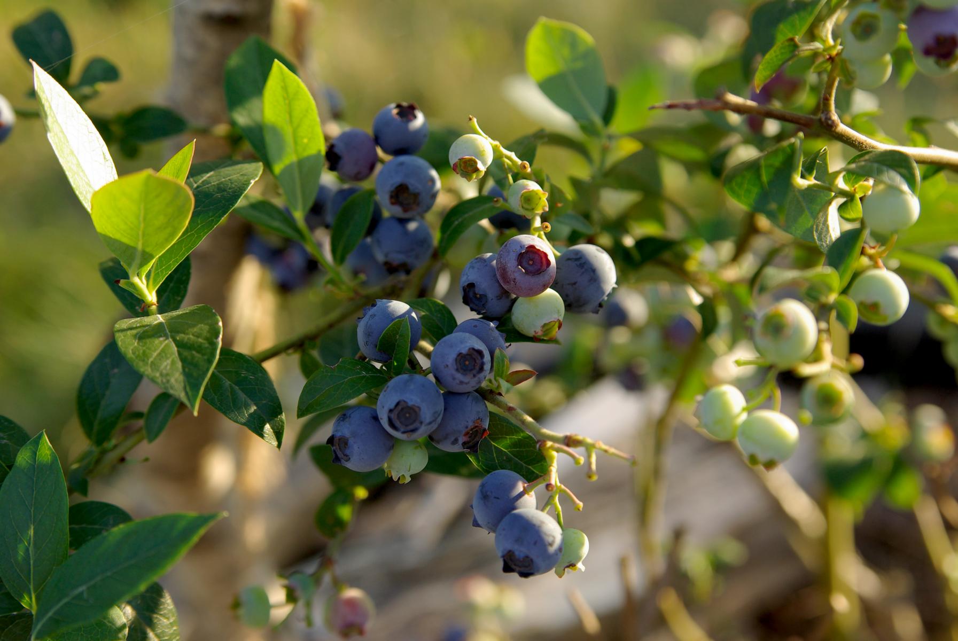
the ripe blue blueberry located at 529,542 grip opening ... 1.4 centimetres
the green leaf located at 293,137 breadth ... 1.4 centimetres
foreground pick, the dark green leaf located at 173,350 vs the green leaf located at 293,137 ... the dark green leaf
